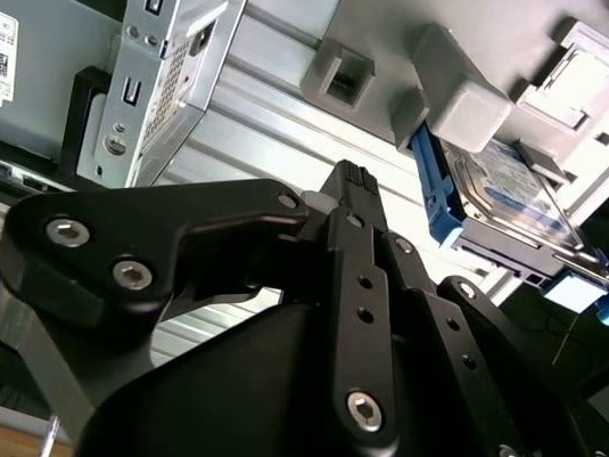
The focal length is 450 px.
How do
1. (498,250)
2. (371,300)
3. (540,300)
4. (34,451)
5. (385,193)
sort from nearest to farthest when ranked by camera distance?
1. (371,300)
2. (498,250)
3. (385,193)
4. (34,451)
5. (540,300)

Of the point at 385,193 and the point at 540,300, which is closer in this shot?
the point at 385,193

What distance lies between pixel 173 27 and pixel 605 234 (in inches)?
59.66

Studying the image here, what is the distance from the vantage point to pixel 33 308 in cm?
7.2

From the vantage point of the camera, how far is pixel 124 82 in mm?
177

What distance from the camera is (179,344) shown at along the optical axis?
534mm

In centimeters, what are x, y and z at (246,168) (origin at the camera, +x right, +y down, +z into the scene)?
(-5.0, -5.2, 39.3)

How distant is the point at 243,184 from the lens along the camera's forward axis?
0.11 metres

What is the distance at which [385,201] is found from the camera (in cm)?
40.0

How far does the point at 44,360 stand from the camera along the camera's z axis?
0.07 m

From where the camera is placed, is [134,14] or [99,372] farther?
[134,14]

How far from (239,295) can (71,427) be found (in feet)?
0.15

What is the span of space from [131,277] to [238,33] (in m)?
0.30

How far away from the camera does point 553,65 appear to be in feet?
1.01

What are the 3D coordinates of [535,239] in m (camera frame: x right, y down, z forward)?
(0.120, 0.006, 0.228)

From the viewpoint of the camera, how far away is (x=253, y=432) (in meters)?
0.06

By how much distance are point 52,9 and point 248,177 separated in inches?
9.04

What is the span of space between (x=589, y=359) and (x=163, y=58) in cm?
194.7

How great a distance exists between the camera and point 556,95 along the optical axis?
31.3 centimetres

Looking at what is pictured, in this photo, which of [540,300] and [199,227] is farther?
[540,300]

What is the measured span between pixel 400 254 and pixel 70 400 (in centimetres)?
8.3

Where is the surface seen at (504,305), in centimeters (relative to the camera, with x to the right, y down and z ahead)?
(69.6, 26.9, 153.4)

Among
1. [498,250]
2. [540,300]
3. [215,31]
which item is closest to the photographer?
[498,250]
